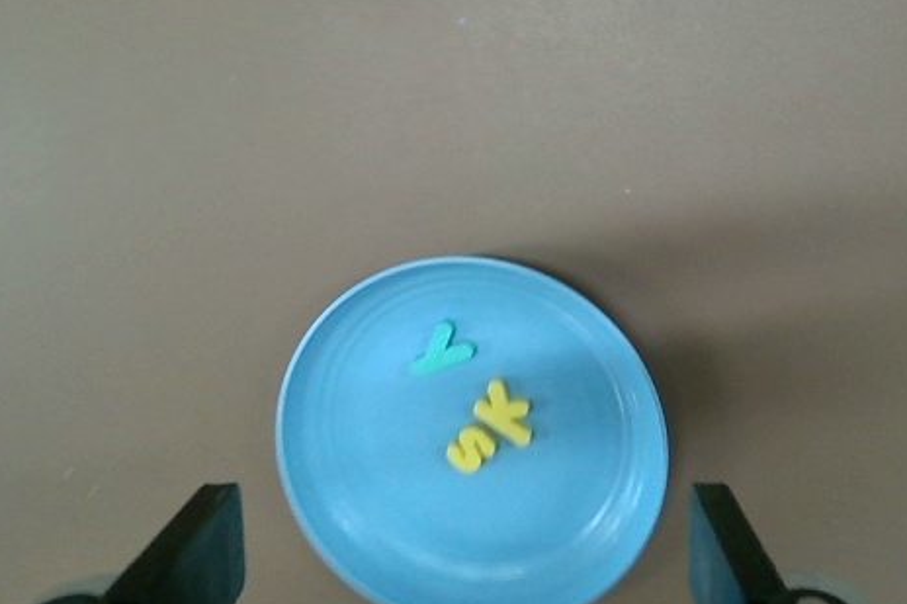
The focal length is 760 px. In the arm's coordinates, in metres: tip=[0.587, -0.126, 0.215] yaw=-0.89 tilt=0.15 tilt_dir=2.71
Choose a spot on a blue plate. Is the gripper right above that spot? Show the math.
Blue plate: pixel (507, 546)
Going straight down, the gripper lands at: (551, 280)
Gap right in the image ≈ -0.026 m
Gap up in the image ≈ -0.149 m
Image right, in the arm's axes = (cos(yaw), sin(yaw)) = (cos(-0.89), sin(-0.89)) = (0.629, -0.777)
Image up, in the arm's axes = (-sin(yaw), cos(yaw)) = (0.777, 0.629)
Move = gap right × image right + gap up × image up = -0.026 × (0.629, -0.777) + (-0.149) × (0.777, 0.629) = (-0.132, -0.074) m
Target = tip + move = (0.587, -0.126) + (-0.132, -0.074) = (0.455, -0.200) m
Length of the move = √((-0.132)² + (-0.074)²) = 0.151 m
Lined up (within 0.02 m)? 0.151 ≥ 0.02, so no
